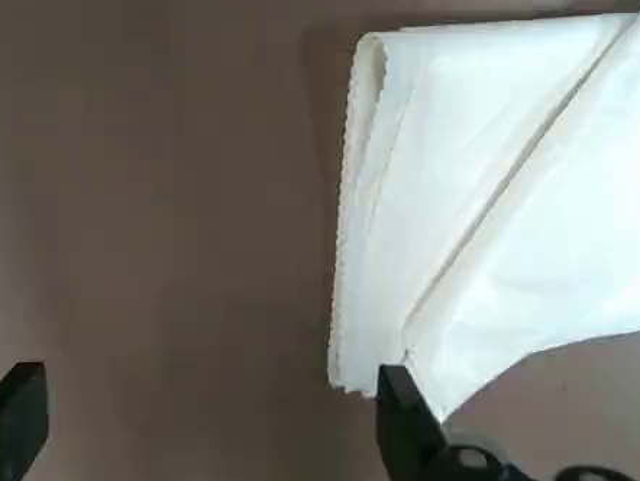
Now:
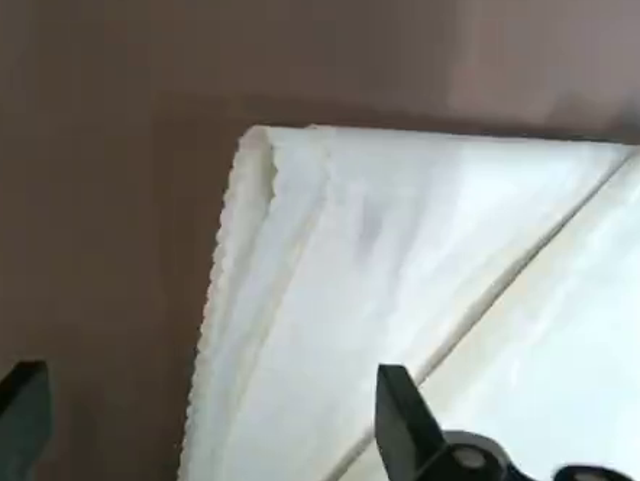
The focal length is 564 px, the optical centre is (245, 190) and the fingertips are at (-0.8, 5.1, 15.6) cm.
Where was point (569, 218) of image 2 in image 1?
[588, 74]
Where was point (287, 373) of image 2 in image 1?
[399, 204]
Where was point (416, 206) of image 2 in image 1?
[479, 77]
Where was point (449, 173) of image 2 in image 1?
[501, 51]
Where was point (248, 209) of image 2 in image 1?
[366, 92]
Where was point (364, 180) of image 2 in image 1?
[443, 63]
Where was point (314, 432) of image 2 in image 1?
[421, 245]
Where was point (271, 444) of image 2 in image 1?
[393, 255]
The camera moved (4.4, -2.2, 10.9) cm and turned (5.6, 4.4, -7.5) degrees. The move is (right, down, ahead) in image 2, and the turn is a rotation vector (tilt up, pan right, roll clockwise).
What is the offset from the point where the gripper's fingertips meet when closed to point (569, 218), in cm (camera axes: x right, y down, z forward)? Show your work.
Same point in image 1: (588, 74)
Lens distortion: small
Corrected for the turn = (588, 74) rotated by (-5.6, -4.4, 7.5) degrees = (536, 174)
Parallax in y = 174 - 218 = -44 px
Pixels from centre = 174 - 190 = -16 px
Depth = (focal length * move down - pixels from centre * move ahead) / parallax = (564 * (-2.2) - (-16) * 10.9) / (-44) = (-1240.8 - (-174.4)) / (-44) = -1066.4 / (-44) = 24.2 cm
Right of the camera = (x - centre x) * depth / focal length = (569 - 245) * 24.2 / 564 = 13.9 cm
Down from the camera = (y - centre y) * depth / focal length = (218 - 190) * 24.2 / 564 = 1.2 cm
From the fingertips = (right, down, depth) - fingertips = (13.9, 1.2, 24.2) - (-0.8, 5.1, 15.6) = (14.7, -3.9, 8.6) cm
Between the fingers? no
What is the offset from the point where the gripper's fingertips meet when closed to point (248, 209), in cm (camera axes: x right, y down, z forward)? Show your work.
Same point in image 1: (366, 92)
Lens distortion: small
Corrected for the turn = (366, 92) rotated by (-5.6, -4.4, 7.5) degrees = (328, 162)
Parallax in x = 328 - 248 = 80 px
Pixels from centre = 328 - 245 = 83 px
Depth = (focal length * move right - pixels from centre * move ahead) / parallax = (564 * 4.4 - 83 * 10.9) / 80 = (2481.6 - 904.7) / 80 = 1576.9 / 80 = 19.7 cm
Right of the camera = (x - centre x) * depth / focal length = (248 - 245) * 19.7 / 564 = 0.1 cm
Down from the camera = (y - centre y) * depth / focal length = (209 - 190) * 19.7 / 564 = 0.7 cm
From the fingertips = (right, down, depth) - fingertips = (0.1, 0.7, 19.7) - (-0.8, 5.1, 15.6) = (0.9, -4.4, 4.1) cm
Between the fingers? no
